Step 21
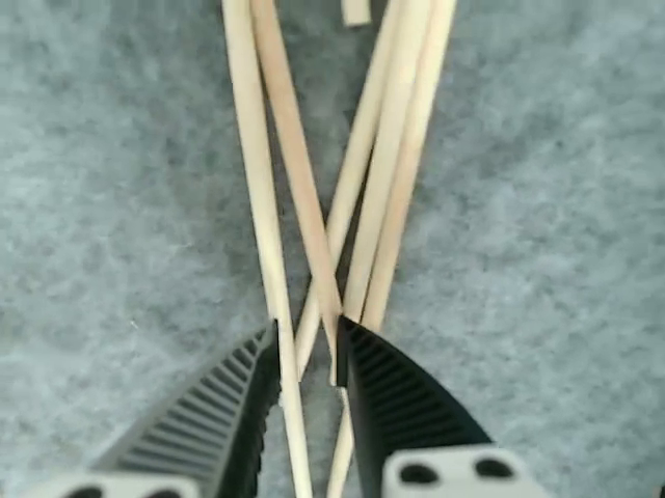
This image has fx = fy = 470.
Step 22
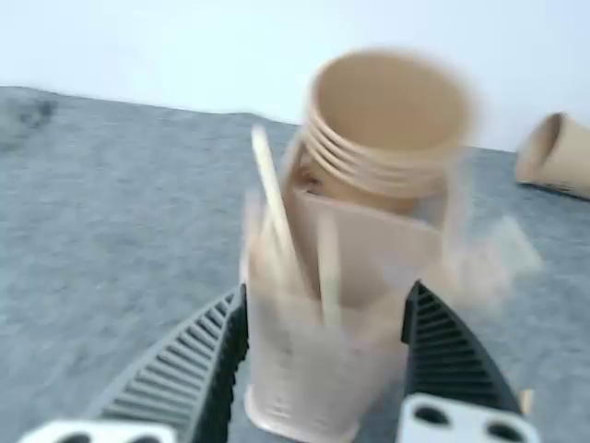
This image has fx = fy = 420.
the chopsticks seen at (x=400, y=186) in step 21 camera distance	4.8in
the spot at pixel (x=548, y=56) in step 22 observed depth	14.7in
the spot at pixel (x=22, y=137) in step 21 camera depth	4.6in
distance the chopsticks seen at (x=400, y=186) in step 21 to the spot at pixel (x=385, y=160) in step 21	0.4in
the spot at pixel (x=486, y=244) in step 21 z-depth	5.4in
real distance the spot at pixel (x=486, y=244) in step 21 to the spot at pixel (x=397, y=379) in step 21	2.3in
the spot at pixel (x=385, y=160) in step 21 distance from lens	4.6in
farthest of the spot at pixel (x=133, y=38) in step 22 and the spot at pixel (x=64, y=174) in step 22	the spot at pixel (x=133, y=38) in step 22
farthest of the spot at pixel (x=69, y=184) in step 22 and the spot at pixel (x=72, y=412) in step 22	the spot at pixel (x=69, y=184) in step 22
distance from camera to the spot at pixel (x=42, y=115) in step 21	4.5in
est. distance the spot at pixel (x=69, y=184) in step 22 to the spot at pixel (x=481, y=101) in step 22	14.7in
